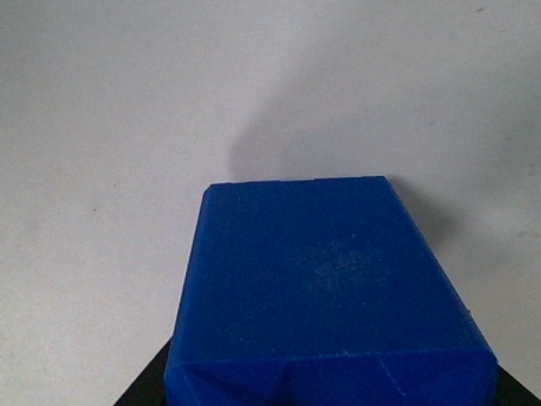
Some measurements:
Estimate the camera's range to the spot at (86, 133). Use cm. Maybe 14.0 cm.
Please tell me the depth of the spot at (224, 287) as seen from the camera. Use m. I'd estimate 0.087 m.
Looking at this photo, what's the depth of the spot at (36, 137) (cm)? The depth is 14.0 cm.
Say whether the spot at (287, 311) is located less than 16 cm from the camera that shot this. Yes.
